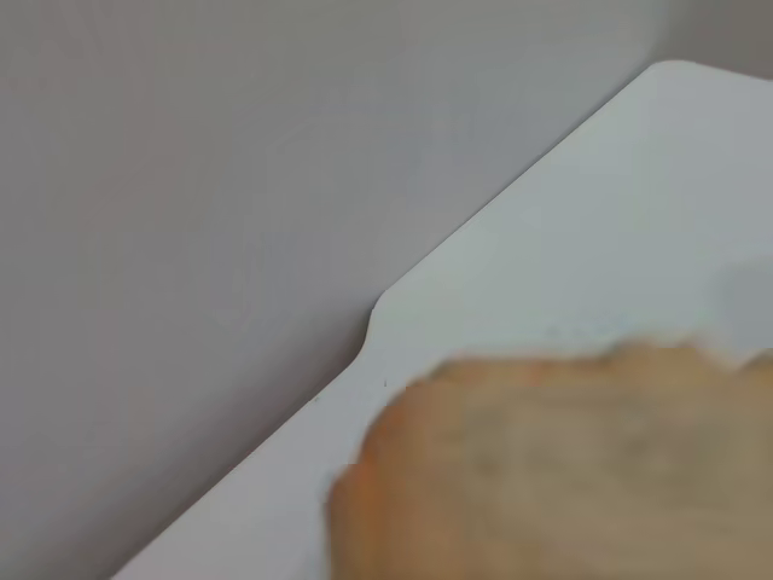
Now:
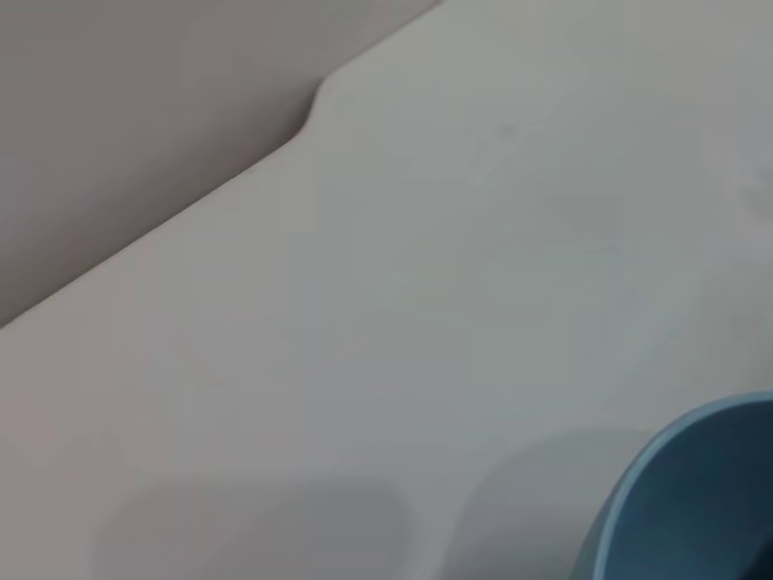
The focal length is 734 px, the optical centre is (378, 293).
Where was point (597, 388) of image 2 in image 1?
out of view
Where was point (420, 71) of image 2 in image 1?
[459, 283]
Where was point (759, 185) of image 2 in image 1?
out of view
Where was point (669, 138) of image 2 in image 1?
[701, 324]
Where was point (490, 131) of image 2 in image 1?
[530, 334]
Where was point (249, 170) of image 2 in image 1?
[315, 398]
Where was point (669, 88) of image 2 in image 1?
[694, 273]
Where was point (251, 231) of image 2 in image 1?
[321, 459]
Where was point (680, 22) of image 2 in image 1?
[695, 206]
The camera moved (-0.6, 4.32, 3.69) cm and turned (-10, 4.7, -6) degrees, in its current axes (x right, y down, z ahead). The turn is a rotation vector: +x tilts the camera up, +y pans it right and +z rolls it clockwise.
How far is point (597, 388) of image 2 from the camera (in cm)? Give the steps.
Same point in image 1: out of view, so can't triangulate
Depth ≈ 30.2 cm
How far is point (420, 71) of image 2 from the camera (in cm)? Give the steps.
Same point in image 1: (459, 283)
Lens distortion: small
Corrected for the turn = (459, 283) rotated by (10, -4.7, 6) degrees = (407, 159)
Shift in y = 159 - 71 = 88 px
Pixels from centre = 159 - 293 = -134 px
Depth = (focal length × move down - pixels from centre × move ahead) / shift = (734 × 4.32 - (-134) × 3.69) / 88 = (3170.88 - (-494.46)) / 88 = 3665.34 / 88 = 41.7 cm
